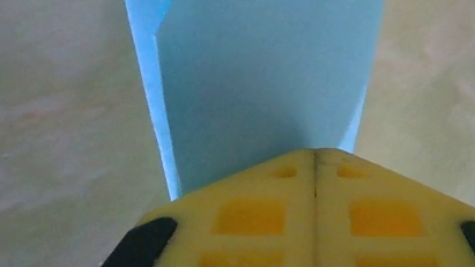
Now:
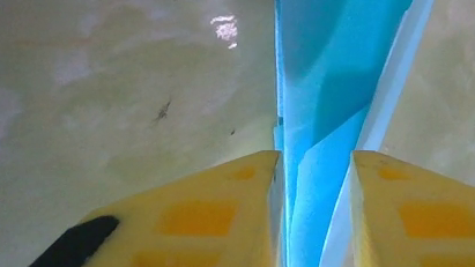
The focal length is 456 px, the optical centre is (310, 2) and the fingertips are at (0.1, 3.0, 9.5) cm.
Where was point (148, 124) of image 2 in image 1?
out of view
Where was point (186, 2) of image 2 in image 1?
[25, 155]
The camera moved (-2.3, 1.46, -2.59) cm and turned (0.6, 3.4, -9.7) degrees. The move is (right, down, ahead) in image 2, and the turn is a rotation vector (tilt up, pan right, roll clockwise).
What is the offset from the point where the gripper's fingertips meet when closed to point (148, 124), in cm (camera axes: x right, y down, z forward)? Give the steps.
Match in image 1: out of view, so can't triangulate
Depth by eye ≈ 8.8 cm
Right of the camera = (x − centre x) × depth ÷ focal length = (148 − 310) × 8.8 ÷ 456 = -3.1 cm
Down from the camera = (y − centre y) × depth ÷ focal length = (124 − 2) × 8.8 ÷ 456 = 2.4 cm
From the fingertips = (right, down, depth) − fingertips = (-3.1, 2.4, 8.8) − (0.1, 3.0, 9.5) = (-3.2, -0.6, -0.7) cm
Between the fingers? maybe
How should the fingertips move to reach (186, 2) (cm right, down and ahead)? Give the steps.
Match in image 1: (25, 155)
Lens distortion: small
With the camera's turn undone = (25, 155) rotated by (-0.6, -3.4, 9.7) degrees = (-39, 112)
Shift in x = -39 − 186 = -225 px
Pixels from centre = -39 − 310 = -349 px
Depth = (focal length × move right − pixels from centre × move ahead) ÷ shift = (456 × (-2.3) − (-349) × (-2.59)) ÷ (-225) = (-1048.8 − 903.91) ÷ (-225) = -1952.71 ÷ (-225) = 8.7 cm
Right of the camera = (x − centre x) × depth ÷ focal length = (186 − 310) × 8.7 ÷ 456 = -2.4 cm
Down from the camera = (y − centre y) × depth ÷ focal length = (2 − 2) × 8.7 ÷ 456 = 0.0 cm
From the fingertips = (right, down, depth) − fingertips = (-2.4, 0.0, 8.7) − (0.1, 3.0, 9.5) = (-2.5, -3.0, -0.8) cm
Between the fingers? no
